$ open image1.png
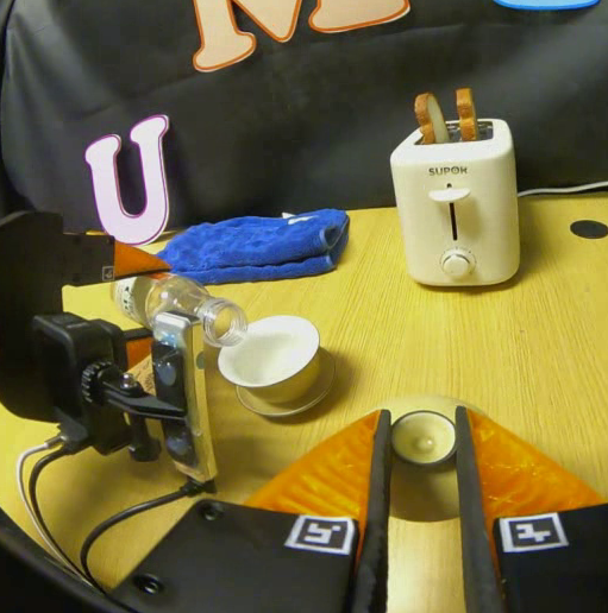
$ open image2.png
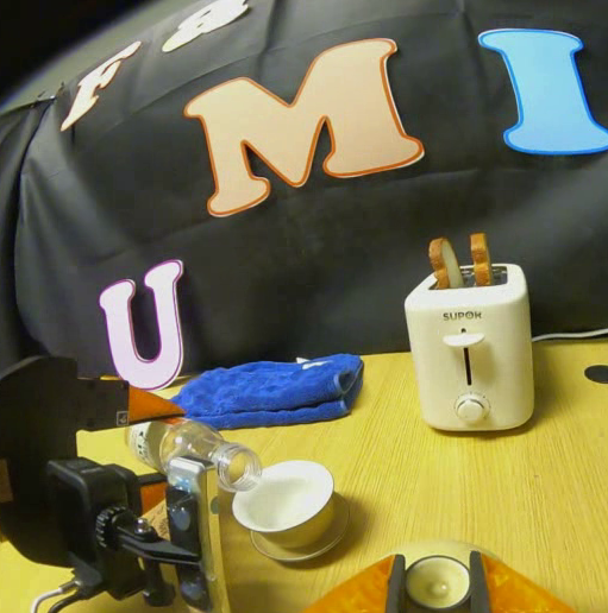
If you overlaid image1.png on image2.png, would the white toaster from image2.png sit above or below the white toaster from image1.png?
below
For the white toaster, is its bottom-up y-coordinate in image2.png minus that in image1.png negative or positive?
negative
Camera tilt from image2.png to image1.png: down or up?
down
